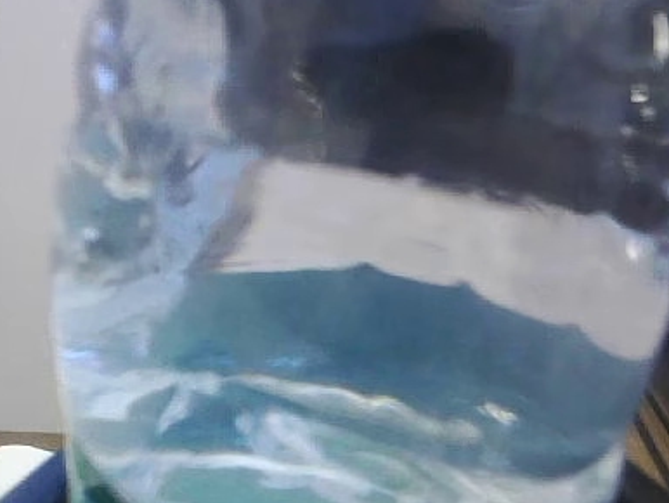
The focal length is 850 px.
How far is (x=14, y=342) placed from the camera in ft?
6.911

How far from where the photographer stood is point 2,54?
1930mm

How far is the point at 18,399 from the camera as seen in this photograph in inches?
84.71

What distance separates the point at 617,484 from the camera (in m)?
0.104

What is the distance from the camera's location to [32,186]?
201.5cm

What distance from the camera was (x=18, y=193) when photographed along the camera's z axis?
2012mm

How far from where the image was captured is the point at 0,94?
1.948 metres
